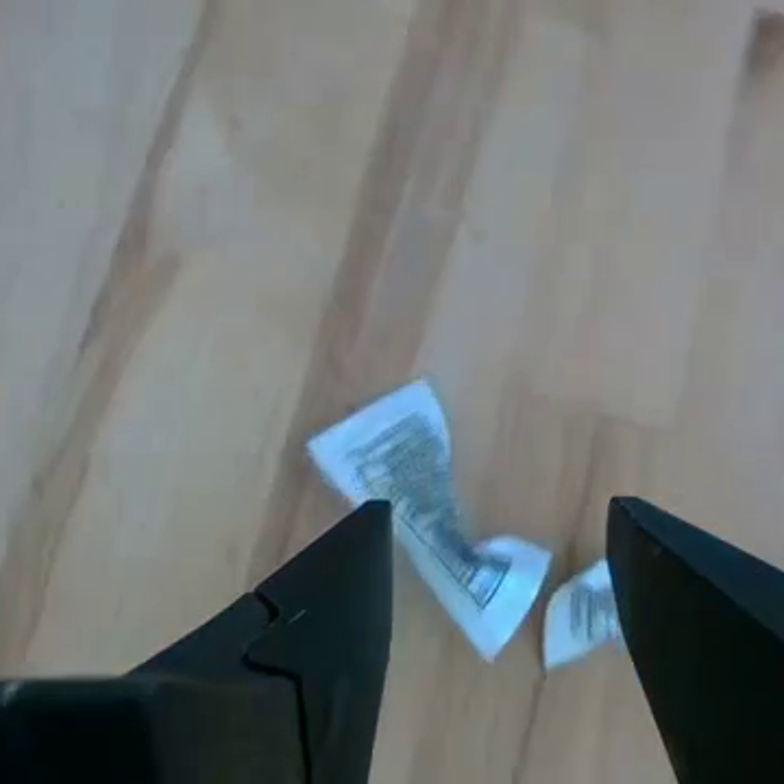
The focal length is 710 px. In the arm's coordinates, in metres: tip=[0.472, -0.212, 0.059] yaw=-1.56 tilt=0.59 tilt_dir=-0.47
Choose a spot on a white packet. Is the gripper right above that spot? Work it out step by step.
White packet: pixel (377, 454)
Where the gripper would land: (408, 521)
Error right in the picture ≈ -0.008 m
Error up in the picture ≈ 0.015 m
Picture right, in the arm's axes = (cos(yaw), sin(yaw)) = (cos(-1.56), sin(-1.56)) = (0.011, -1.000)
Picture up, in the arm's axes = (-sin(yaw), cos(yaw)) = (1.000, 0.011)
Move = error right · picture right + error up · picture up = -0.008 · (0.011, -1.000) + 0.015 · (1.000, 0.011) = (0.015, 0.008) m
New position = tip + move = (0.472, -0.212) + (0.015, 0.008) = (0.487, -0.204) m
Length of the move = √(0.015² + 0.008²) = 0.017 m
Lined up (within 0.02 m)? 0.017 < 0.02, so yes
